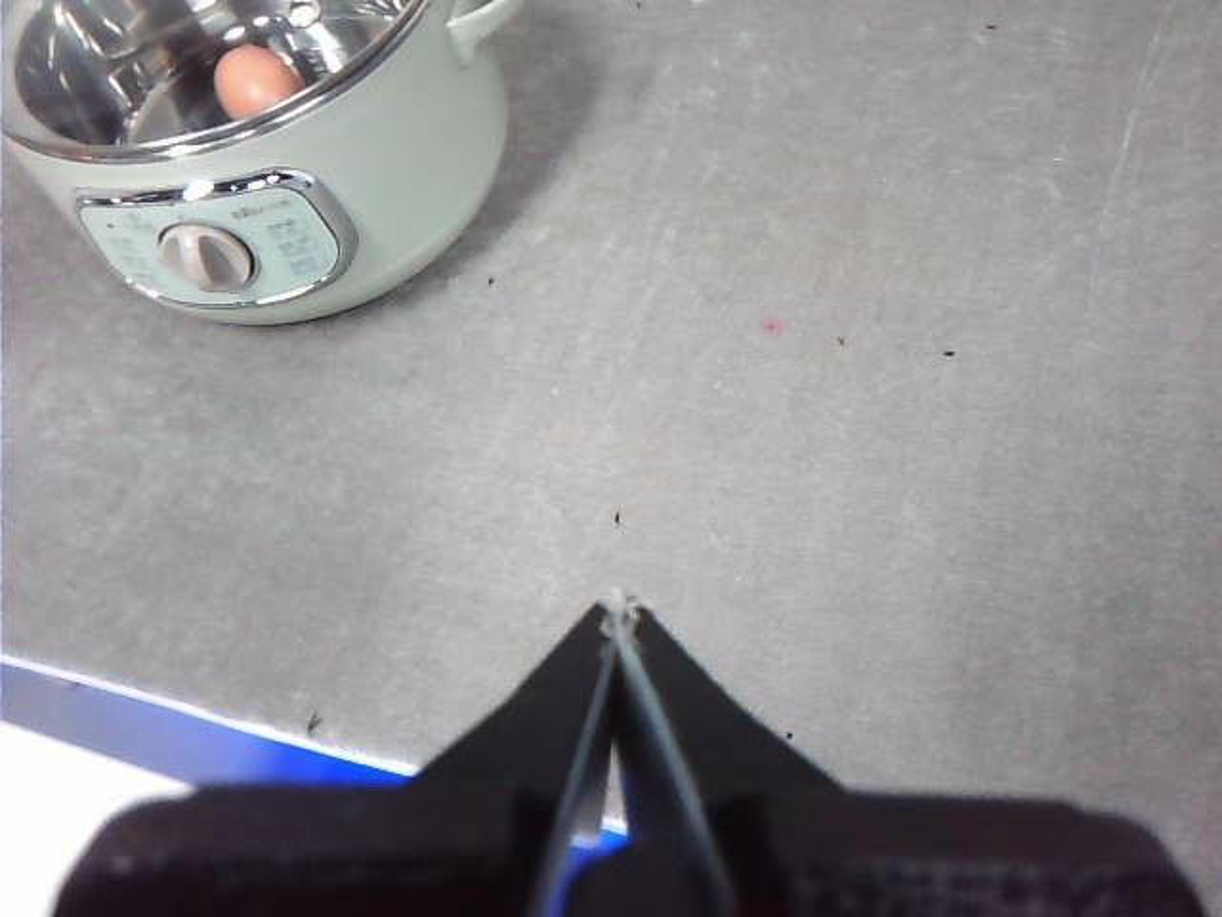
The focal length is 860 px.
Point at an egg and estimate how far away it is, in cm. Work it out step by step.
Location: (252, 79)
Edges: (216, 96), (283, 62)
Apparent span = √((283 − 216)² + (96 − 62)²) = 75 px
True span ≈ 3.9 cm
Depth = focal length × true span ÷ apparent span = 860 × 3.9 ÷ 75 = 44.7 cm
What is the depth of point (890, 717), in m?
0.36
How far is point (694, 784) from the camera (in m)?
0.08
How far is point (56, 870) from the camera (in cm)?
36.7
